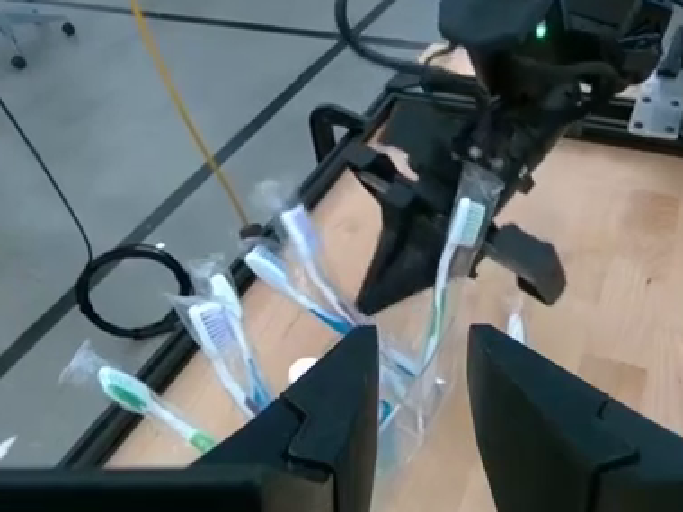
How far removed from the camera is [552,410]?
71mm

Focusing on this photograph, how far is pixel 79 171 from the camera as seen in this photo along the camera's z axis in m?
2.29

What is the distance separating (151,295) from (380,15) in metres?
1.92

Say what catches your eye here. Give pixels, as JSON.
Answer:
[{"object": "wrapped green-and-white toothbrush", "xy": [444, 284]}]

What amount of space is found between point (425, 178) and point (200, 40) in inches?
114.97

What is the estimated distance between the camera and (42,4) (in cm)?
367.7

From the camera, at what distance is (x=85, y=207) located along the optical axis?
6.908 feet

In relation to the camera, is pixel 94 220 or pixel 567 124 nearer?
pixel 567 124

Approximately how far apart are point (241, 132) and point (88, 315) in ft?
3.35

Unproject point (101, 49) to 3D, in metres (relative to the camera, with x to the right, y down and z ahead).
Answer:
(-1.263, -1.091, 3.080)

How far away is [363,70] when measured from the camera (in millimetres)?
2502

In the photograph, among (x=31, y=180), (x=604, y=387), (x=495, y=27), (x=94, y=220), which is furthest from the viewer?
(x=31, y=180)

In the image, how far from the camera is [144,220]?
2009mm

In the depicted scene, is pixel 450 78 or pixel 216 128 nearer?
pixel 450 78

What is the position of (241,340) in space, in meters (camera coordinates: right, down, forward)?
(-0.054, 0.046, 0.321)

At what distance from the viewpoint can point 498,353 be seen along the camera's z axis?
91 millimetres

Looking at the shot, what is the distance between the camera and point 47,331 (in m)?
1.70

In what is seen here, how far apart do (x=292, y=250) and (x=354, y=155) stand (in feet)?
0.36
